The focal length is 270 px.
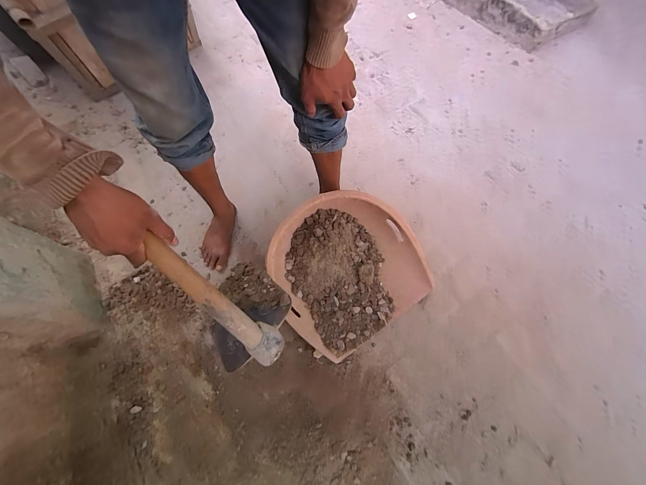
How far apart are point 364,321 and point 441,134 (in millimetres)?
819

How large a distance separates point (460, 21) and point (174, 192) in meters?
1.542

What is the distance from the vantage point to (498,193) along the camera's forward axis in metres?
0.991

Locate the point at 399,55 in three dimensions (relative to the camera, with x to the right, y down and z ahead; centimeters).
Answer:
(37.7, -92.0, 133.7)

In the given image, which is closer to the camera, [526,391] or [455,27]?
[526,391]

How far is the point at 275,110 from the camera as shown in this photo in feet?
3.910

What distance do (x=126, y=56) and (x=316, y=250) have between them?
56.8 cm

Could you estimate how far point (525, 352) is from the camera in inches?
30.28

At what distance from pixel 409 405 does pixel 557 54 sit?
5.197 ft

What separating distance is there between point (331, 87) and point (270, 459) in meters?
0.869

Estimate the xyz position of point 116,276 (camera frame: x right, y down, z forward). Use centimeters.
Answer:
(-67.0, 11.0, 88.4)

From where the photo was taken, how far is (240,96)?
1220mm

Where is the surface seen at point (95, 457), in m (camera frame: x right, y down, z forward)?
(-0.511, 0.481, 0.610)

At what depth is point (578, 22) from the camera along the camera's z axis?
1153 mm

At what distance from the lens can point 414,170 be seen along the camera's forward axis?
1030 mm

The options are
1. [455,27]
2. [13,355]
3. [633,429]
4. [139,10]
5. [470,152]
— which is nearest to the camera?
[139,10]

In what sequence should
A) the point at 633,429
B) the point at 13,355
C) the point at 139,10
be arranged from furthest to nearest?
the point at 633,429, the point at 13,355, the point at 139,10

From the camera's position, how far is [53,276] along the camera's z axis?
69.3cm

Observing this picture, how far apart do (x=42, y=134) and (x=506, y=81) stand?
1528mm

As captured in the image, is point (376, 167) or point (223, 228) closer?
point (223, 228)

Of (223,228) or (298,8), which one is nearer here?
(298,8)

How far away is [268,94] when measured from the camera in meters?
1.235

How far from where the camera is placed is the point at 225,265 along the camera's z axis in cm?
88.8
